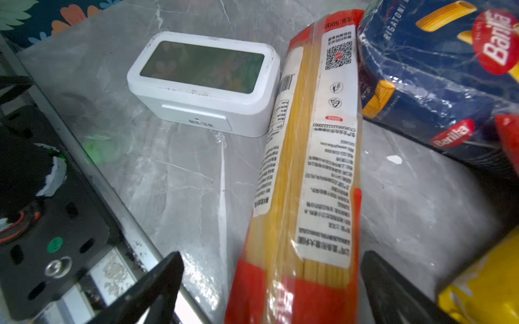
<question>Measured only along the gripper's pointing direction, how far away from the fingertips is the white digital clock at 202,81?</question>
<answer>11.0 cm.</answer>
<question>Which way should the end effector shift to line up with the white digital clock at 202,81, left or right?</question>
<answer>Left.</answer>
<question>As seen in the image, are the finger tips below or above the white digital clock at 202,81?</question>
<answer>Below.</answer>
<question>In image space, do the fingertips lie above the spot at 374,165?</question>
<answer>No.</answer>
